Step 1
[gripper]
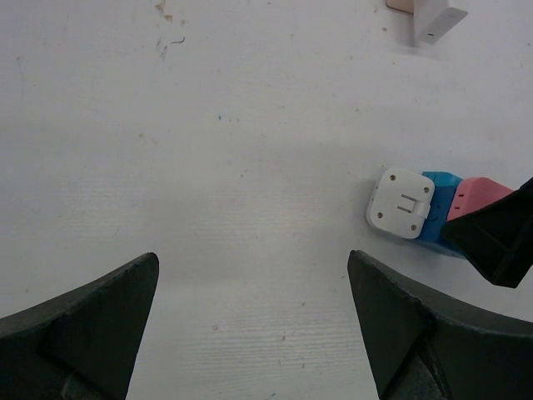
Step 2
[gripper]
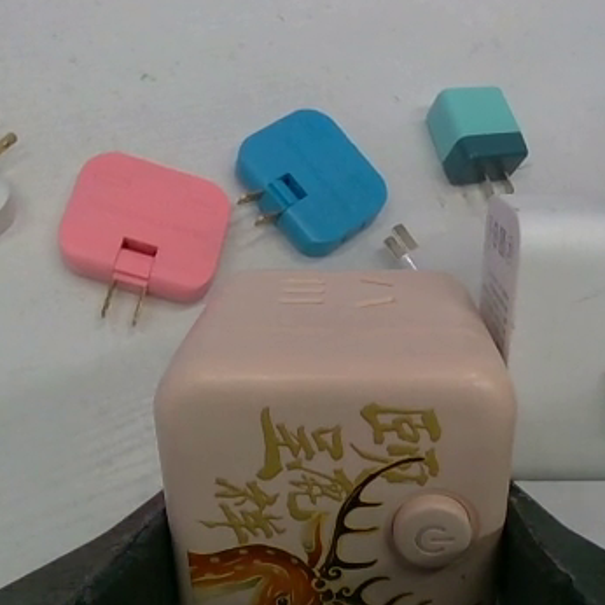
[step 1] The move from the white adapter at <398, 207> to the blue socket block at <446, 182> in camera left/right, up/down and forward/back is 2 inches right, 1 inch up and 0 inches back.
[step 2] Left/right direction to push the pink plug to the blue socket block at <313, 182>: right.
